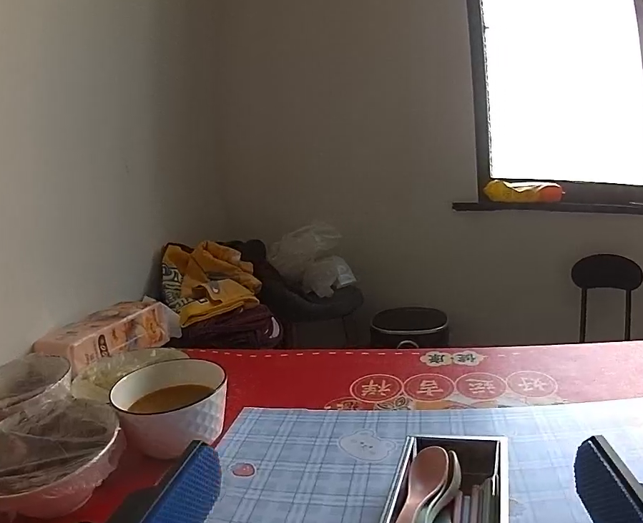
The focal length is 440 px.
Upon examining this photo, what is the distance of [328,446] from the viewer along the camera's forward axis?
1.497 ft

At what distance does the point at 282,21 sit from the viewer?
136.3 cm

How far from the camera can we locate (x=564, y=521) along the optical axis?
0.920 feet

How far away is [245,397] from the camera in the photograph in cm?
59.3

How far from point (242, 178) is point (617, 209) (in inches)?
49.46

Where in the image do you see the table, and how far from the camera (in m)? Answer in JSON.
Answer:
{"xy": [613, 369], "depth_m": 0.533}

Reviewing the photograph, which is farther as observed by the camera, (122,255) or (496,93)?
(496,93)

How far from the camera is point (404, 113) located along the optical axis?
1337mm

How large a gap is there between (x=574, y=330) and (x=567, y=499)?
117.7cm

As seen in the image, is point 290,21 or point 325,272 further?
point 290,21

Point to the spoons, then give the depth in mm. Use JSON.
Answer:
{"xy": [423, 509], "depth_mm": 300}

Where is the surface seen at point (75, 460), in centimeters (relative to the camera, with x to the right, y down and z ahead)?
(-24.0, 17.4, 33.8)

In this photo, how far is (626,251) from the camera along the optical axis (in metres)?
1.227

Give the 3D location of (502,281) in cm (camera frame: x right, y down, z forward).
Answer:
(57.9, 5.7, 133.3)

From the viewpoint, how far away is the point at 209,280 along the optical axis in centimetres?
106.2

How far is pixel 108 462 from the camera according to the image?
1.221 feet

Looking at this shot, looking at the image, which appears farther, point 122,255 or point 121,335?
point 122,255

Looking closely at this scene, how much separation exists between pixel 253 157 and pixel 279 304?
0.568 meters

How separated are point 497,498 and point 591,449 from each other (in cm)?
27.4
